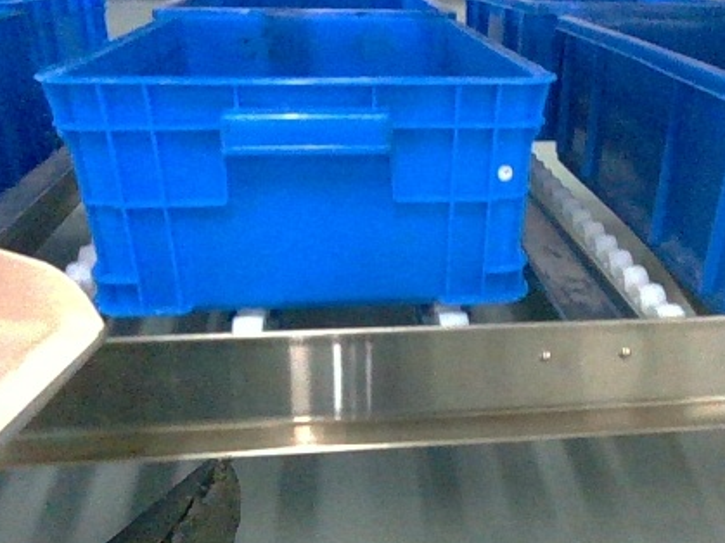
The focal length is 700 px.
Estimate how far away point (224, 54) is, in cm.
80.4
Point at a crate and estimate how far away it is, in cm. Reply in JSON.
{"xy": [274, 158], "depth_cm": 44.4}
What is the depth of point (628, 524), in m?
0.799
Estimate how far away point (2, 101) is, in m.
0.685
